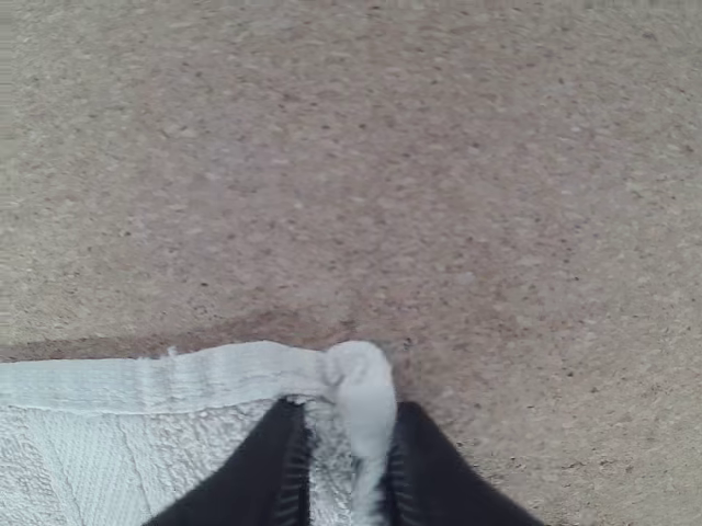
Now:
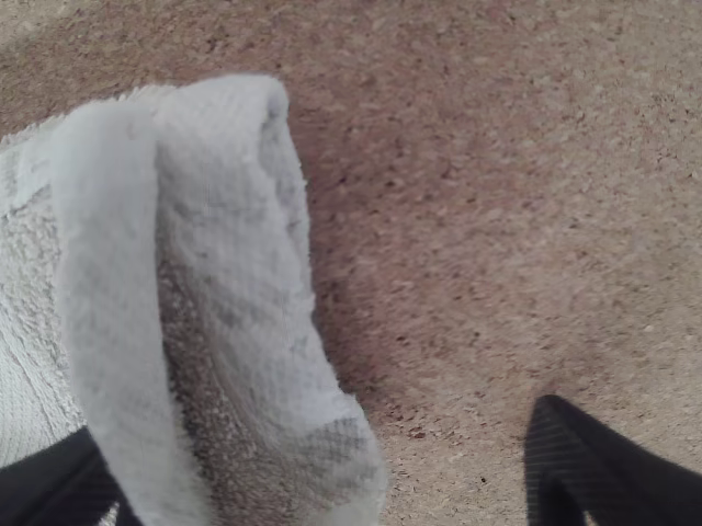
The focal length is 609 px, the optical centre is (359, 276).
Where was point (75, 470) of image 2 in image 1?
on the gripper
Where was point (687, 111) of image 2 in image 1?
out of view
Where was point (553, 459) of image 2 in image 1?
on the gripper
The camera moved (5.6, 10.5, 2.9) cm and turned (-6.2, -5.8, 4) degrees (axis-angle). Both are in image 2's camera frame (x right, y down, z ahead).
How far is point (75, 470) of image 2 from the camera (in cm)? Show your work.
In image 1: it moves with the camera, so can't triangulate
Depth by eye ≈ 6.1 cm
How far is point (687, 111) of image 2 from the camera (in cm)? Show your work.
In image 1: out of view, so can't triangulate
Depth by eye ≈ 8.6 cm
